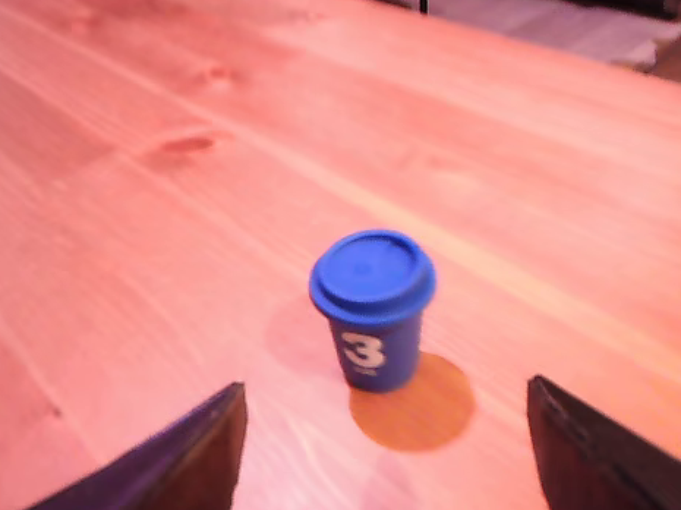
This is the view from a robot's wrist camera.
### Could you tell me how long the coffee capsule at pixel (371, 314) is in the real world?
48 mm

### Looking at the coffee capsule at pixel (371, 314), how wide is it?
32 mm

